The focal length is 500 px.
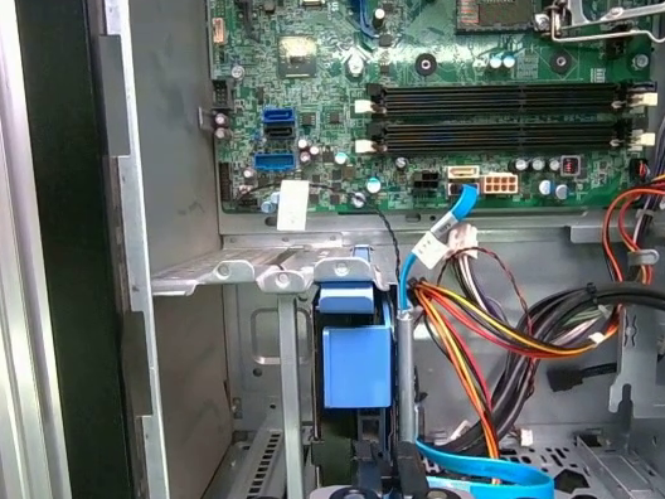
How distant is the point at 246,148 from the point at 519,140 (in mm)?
156

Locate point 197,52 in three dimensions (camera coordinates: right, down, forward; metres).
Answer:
(-0.072, -0.105, 0.274)

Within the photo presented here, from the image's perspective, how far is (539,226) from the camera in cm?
29.6

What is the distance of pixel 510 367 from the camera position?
0.839ft

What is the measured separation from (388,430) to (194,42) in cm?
22.1

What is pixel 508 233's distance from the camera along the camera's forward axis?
0.978ft

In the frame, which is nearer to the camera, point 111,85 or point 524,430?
point 111,85

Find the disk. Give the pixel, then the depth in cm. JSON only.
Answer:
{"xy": [355, 372], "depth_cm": 15.6}

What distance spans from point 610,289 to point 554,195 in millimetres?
64

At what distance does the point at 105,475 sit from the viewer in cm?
14.7

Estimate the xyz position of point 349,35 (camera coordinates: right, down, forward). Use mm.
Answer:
(10, -120, 284)

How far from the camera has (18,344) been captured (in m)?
0.145

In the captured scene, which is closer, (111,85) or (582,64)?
(111,85)

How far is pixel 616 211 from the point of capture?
0.940ft

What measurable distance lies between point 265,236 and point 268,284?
156mm

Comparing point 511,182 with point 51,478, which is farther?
point 511,182

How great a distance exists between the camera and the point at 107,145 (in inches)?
5.58

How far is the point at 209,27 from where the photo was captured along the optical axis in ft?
0.943

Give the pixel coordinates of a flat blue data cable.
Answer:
(506, 494)
